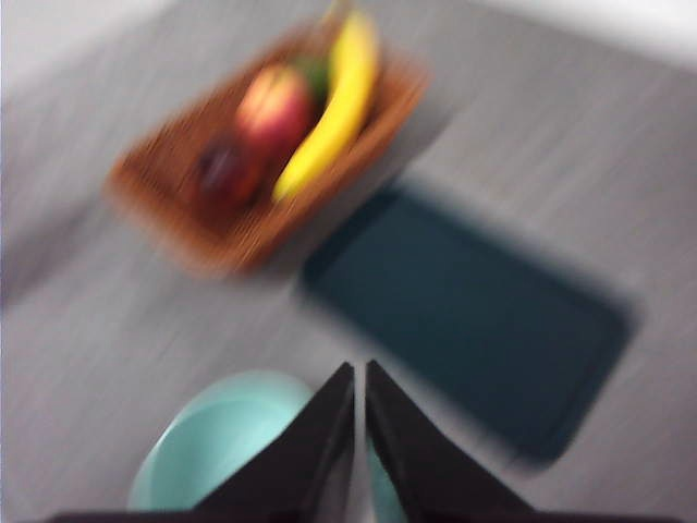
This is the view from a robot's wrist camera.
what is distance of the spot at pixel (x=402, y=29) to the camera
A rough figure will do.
It's roughly 71 centimetres from the lens.
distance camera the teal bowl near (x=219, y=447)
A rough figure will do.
36 centimetres from the camera.
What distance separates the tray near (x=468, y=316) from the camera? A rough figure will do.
Its depth is about 43 centimetres.
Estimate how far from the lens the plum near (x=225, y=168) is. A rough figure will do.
About 47 centimetres.
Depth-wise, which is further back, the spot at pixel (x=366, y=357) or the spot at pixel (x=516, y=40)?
That would be the spot at pixel (x=516, y=40).
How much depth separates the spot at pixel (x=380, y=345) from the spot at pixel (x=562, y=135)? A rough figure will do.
Estimated 14 centimetres.
